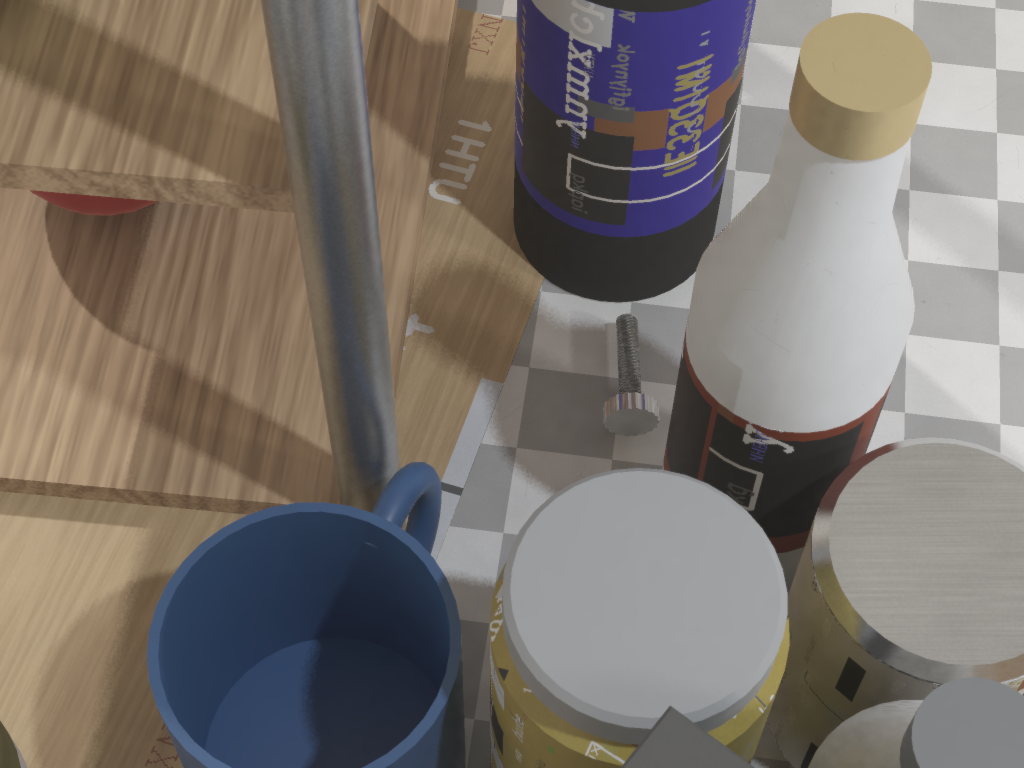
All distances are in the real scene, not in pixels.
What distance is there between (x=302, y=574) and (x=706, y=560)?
0.469 feet

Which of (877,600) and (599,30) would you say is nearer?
(877,600)

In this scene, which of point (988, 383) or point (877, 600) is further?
point (988, 383)

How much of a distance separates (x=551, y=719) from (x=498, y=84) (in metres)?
0.333

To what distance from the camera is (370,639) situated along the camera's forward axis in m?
0.564

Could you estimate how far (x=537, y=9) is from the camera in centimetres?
53.8

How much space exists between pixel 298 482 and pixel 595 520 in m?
0.174

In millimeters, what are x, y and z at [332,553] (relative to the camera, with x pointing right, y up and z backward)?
(-53, -50, -514)

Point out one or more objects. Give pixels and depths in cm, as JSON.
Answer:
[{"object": "mug", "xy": [315, 639], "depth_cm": 56.6}, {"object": "jar", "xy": [633, 622], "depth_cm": 42.7}]

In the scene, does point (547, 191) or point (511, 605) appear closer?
point (511, 605)

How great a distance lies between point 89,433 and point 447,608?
0.594 feet

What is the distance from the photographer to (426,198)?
664 millimetres

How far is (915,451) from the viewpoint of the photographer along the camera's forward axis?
48.4 centimetres

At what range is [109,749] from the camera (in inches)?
21.66

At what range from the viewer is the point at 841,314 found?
0.447m

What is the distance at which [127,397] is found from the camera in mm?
606

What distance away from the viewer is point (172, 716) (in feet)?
1.509

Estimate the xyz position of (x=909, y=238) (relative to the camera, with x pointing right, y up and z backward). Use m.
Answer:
(0.149, 0.055, -0.659)
